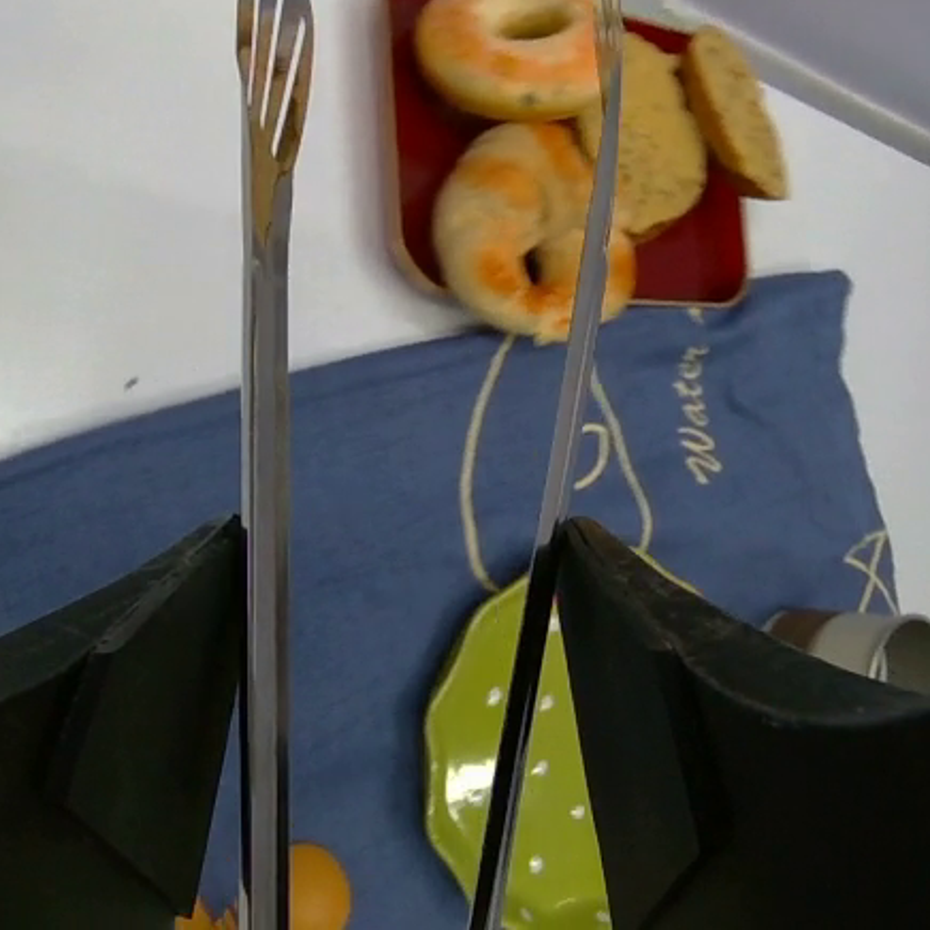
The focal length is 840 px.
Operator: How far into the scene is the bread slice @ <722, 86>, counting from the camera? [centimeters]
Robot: Relative to the camera, the bread slice @ <722, 86> sits at a depth of 47.4 centimeters.
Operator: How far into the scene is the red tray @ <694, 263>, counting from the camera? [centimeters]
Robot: The camera sees the red tray @ <694, 263> at a depth of 49.6 centimeters.
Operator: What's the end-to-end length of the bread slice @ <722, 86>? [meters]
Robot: The true length of the bread slice @ <722, 86>, not its pixel size, is 0.103 meters.
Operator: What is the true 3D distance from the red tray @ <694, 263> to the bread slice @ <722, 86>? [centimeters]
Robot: Taking depth into account, the red tray @ <694, 263> and the bread slice @ <722, 86> are 10.0 centimeters apart.
